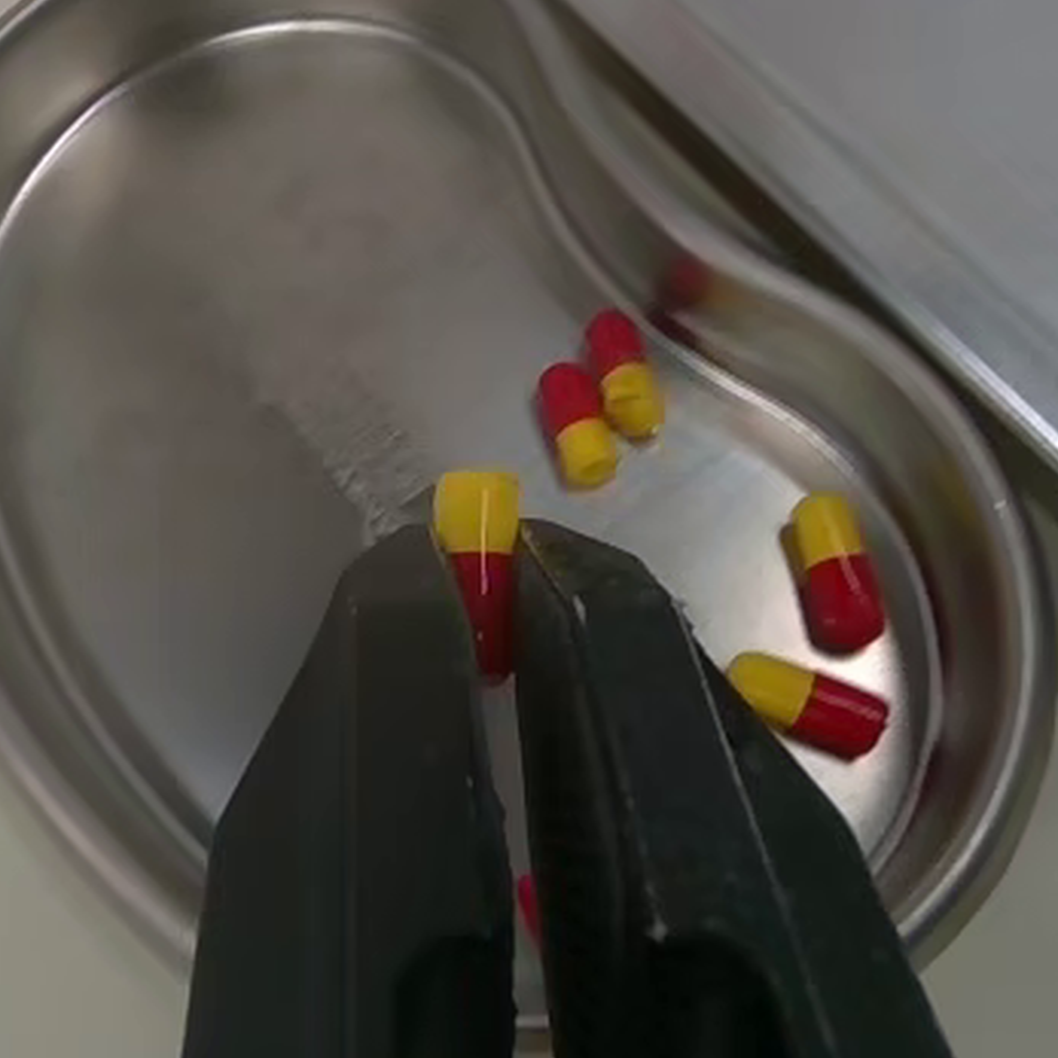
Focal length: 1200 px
The camera is separated from the tray at (245, 233) by 19 cm.
The estimate for the length of the red-yellow capsule at (843, 602) is 2 cm.
The Euclidean distance from the tray at (245, 233) to the red-yellow capsule at (843, 602) measures 10 cm.
From where the picture was taken, the small red-and-yellow capsule at (565, 394) is about 16 cm away.
From the look of it, the red-yellow capsule at (843, 602) is 14 cm from the camera.
